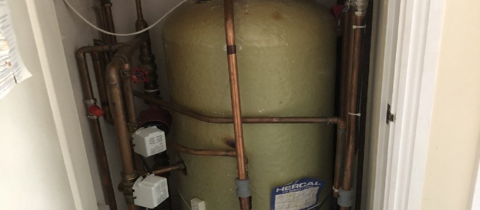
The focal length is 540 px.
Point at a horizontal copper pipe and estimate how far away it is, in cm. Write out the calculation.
Pixel: (244, 119)
Opposite edges: (133, 93), (345, 125)
Size in the image = √((345 - 133)² + (125 - 93)²) = 214 px
Actual size ≈ 55.1 cm
Depth = focal length × actual size / size in the image = 540 × 55.1 / 214 = 139.0 cm
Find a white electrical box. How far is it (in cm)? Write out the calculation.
Pixel: (149, 141)
Opposite edges: (133, 141), (165, 141)
Size in the image = 165 - 133 = 32 px
Actual size ≈ 8.5 cm
Depth = focal length × actual size / size in the image = 540 × 8.5 / 32 = 143.4 cm
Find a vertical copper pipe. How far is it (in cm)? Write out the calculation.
Pixel: (343, 96)
Opposite edges: (337, 196), (347, 10)
Size in the image = √((347 - 337)² + (196 - 10)²) = 186 px
Actual size ≈ 51.1 cm
Depth = focal length × actual size / size in the image = 540 × 51.1 / 186 = 148.4 cm
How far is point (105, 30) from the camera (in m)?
1.622
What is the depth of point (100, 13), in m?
1.606
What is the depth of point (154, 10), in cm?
171.1
